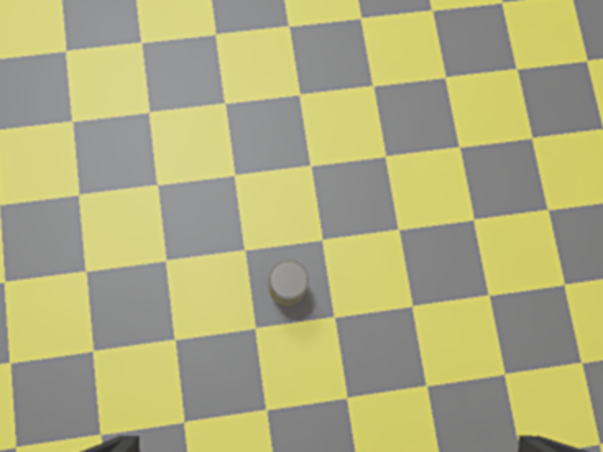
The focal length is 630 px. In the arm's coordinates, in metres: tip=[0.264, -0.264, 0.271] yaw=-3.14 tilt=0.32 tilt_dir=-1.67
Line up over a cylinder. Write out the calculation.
Cylinder: at (288, 283)
Going straight down, the gripper lands at: (284, 399)
Gap right in the image ≈ 0.001 m
Gap up in the image ≈ 0.074 m
Image right, in the arm's axes = (cos(yaw), sin(yaw)) = (cos(-3.14), sin(-3.14)) = (-1.000, -0.002)
Image up, in the arm's axes = (-sin(yaw), cos(yaw)) = (0.002, -1.000)
Move = gap right · image right + gap up · image up = 0.001 · (-1.000, -0.002) + 0.074 · (0.002, -1.000) = (-0.001, -0.074) m
Target = tip + move = (0.264, -0.264) + (-0.001, -0.074) = (0.263, -0.338) m
Length of the move = √((-0.001)² + (-0.074)²) = 0.074 m
Already lined up (within 0.02 m)? 0.074 ≥ 0.02, so no
